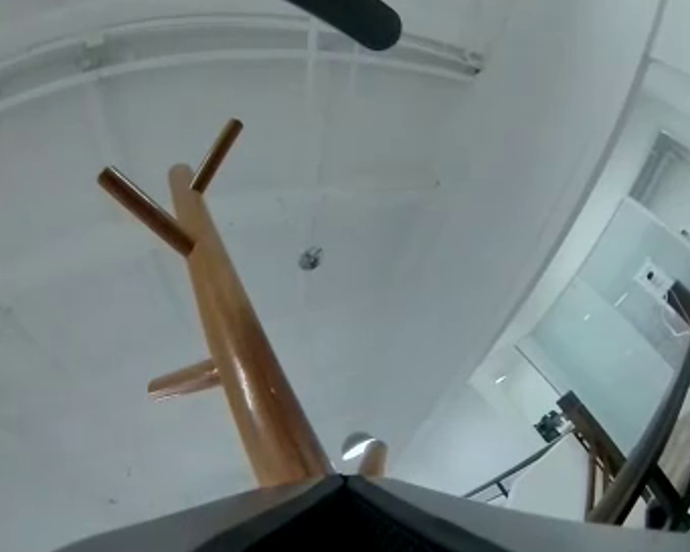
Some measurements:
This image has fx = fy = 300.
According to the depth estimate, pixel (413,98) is 8.2 feet from the camera.
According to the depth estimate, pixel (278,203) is 8.2 feet from the camera.
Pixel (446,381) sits 12.2 feet from the camera.
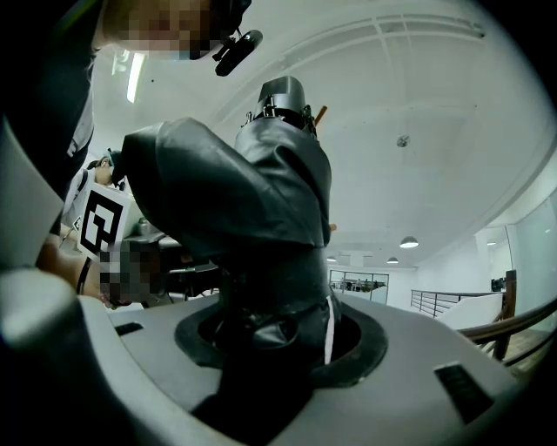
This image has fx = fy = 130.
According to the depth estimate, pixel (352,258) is 18.7 feet from the camera.
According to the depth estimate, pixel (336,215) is 14.5 feet from the camera.
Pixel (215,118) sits 6.1 feet from the camera.
